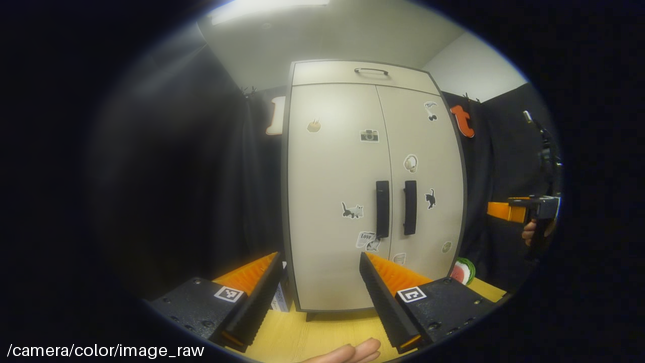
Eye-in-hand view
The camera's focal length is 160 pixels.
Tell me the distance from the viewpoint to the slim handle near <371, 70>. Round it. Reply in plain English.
Maybe 39 cm.
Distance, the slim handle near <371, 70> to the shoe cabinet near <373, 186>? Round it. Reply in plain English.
I'd say 43 cm.
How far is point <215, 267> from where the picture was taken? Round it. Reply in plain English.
Roughly 52 cm.
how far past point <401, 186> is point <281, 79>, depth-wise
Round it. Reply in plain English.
56 cm more distance.
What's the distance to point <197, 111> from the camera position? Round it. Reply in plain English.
About 44 cm.
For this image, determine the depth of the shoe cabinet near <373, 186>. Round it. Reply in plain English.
Somewhere near 37 cm.
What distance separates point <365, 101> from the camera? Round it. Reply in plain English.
The camera is 38 cm from point <365, 101>.
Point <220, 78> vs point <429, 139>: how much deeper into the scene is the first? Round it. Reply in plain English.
That's about 15 cm.
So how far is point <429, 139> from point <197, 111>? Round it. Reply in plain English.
approx 83 cm
